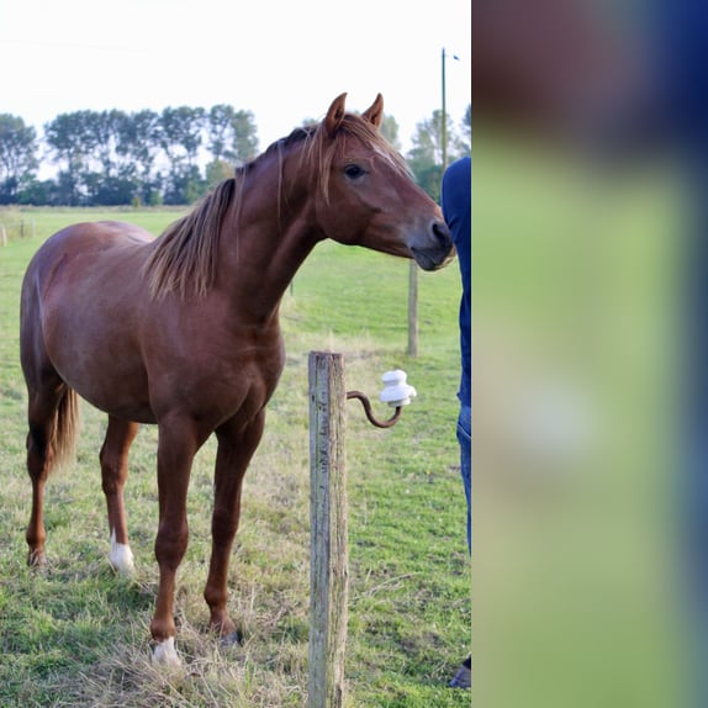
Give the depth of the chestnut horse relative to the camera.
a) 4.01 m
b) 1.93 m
a
